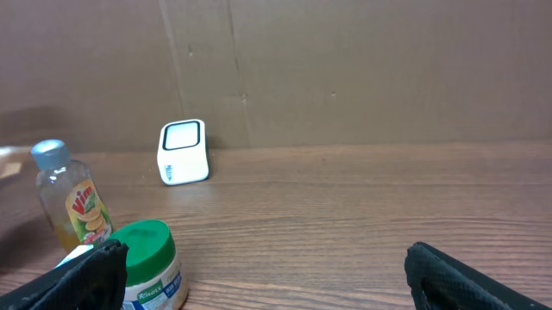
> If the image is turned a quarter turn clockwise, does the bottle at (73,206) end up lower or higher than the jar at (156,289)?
Higher
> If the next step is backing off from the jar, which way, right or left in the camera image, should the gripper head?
Right
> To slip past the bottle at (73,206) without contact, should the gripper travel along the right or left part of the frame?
Right
